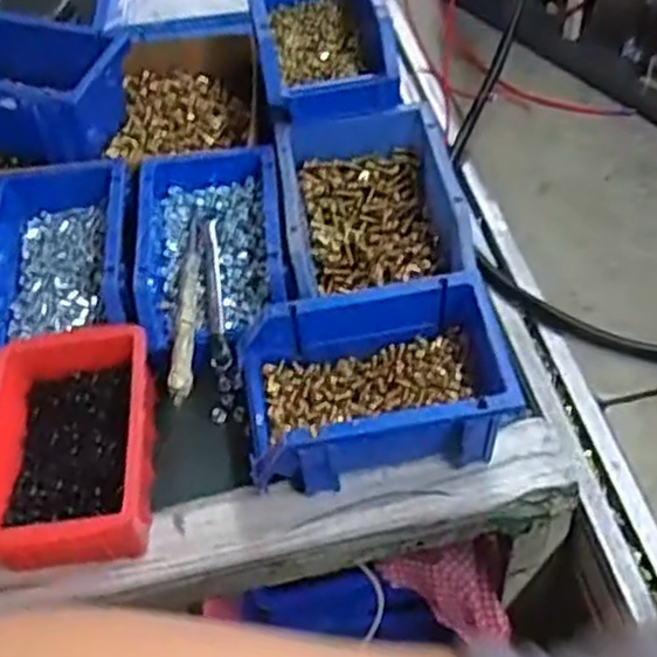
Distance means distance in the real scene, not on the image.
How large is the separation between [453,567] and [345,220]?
276mm

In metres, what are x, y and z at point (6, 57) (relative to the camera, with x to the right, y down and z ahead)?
(-0.271, -0.228, 0.705)

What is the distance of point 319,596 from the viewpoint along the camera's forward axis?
2.127ft

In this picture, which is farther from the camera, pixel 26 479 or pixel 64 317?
pixel 64 317

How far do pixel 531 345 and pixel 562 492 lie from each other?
0.139 metres

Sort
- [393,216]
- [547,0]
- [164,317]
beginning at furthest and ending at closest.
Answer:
[547,0]
[393,216]
[164,317]

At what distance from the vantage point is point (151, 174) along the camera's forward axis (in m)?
0.614

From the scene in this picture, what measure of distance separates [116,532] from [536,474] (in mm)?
252

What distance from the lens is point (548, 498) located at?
19.38 inches

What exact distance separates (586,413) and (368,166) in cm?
25.1

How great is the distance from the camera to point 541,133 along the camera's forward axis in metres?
0.745

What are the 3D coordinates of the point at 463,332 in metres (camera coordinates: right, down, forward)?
(0.088, 0.003, 0.529)

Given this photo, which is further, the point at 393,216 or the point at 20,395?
the point at 393,216

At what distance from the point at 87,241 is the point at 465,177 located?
32.7cm

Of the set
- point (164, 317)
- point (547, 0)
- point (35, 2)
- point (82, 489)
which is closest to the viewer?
point (82, 489)

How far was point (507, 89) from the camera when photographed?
794 mm

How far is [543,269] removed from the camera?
642mm

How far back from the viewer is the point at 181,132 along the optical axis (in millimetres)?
695

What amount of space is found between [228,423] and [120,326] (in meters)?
0.096

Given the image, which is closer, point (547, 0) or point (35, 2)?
point (547, 0)

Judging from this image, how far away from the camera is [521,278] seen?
63.8 centimetres

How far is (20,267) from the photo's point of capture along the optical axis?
1.999 feet

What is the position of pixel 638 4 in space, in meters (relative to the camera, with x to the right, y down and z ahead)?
(0.297, -0.310, 0.784)
